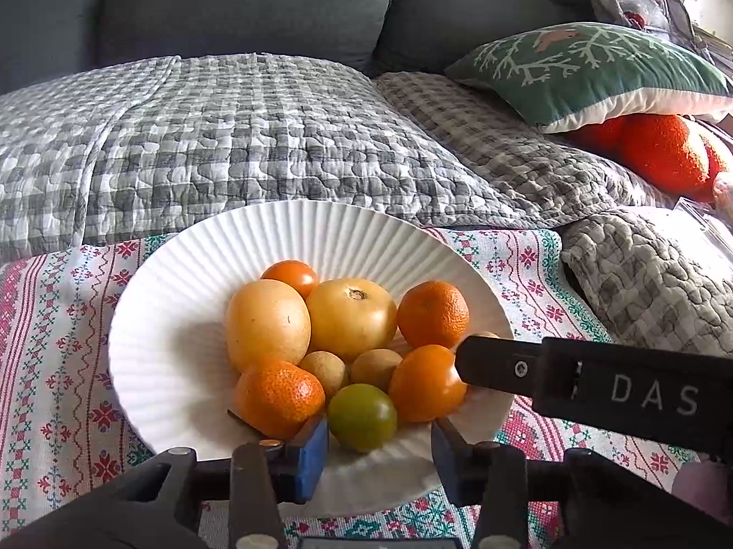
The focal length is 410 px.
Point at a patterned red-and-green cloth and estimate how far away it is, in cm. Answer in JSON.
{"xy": [33, 351], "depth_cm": 18.6}
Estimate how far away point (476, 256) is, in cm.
30.3
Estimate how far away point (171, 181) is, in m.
0.271
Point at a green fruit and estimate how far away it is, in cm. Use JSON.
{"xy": [362, 418], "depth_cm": 16.3}
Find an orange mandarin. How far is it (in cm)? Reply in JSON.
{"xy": [279, 396], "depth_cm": 15.9}
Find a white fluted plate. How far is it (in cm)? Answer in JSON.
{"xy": [171, 351], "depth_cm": 18.9}
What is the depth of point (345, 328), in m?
0.206
